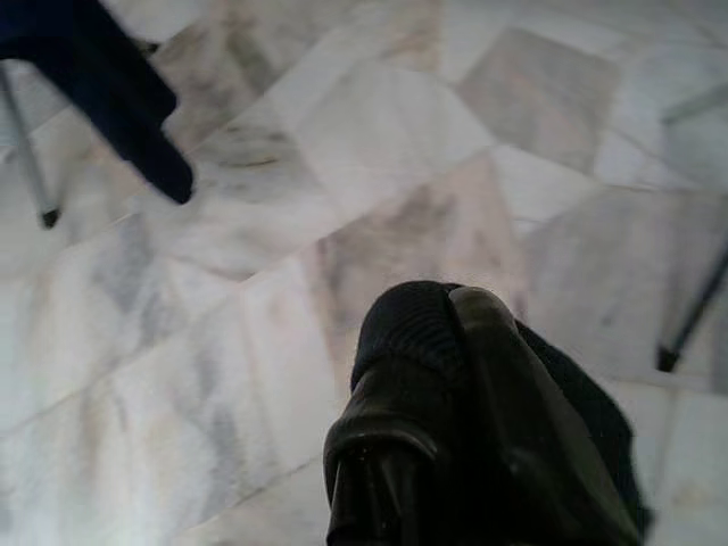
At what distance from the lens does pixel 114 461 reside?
72.5 cm

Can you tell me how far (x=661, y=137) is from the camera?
80.9 centimetres

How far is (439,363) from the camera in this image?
0.06 meters

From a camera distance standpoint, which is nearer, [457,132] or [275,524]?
[275,524]

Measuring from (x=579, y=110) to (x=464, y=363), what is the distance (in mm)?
918

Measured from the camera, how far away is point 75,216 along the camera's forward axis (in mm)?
902

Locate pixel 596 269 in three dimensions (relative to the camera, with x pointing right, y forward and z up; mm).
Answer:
(384, 756, -1)

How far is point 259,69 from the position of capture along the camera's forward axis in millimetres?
979

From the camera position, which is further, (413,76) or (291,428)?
(413,76)

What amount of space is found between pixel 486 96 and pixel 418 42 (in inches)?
7.77

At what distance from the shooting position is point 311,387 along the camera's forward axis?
2.361 ft

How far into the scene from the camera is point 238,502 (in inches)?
26.40

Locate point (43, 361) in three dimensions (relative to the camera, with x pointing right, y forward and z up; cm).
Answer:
(-56.6, 80.7, -16.3)

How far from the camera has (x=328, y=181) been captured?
2.787 feet

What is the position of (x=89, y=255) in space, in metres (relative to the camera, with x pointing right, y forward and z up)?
(-0.520, 0.865, 0.025)

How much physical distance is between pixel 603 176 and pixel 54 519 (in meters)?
1.05

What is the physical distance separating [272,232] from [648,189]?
661mm

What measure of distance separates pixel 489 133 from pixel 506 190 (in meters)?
0.12

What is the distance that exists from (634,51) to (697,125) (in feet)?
0.62

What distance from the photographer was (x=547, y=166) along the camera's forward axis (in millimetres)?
812
